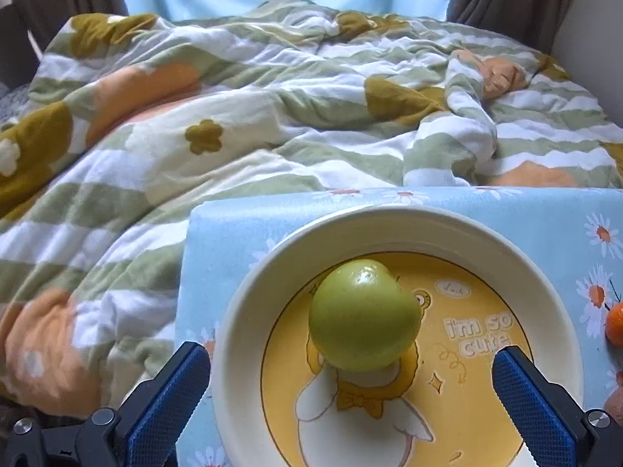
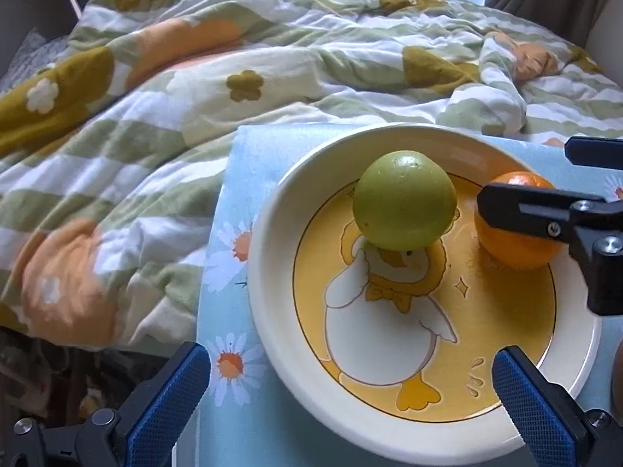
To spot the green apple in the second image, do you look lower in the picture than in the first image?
No
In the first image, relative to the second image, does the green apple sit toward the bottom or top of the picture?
Bottom
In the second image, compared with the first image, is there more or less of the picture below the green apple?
More
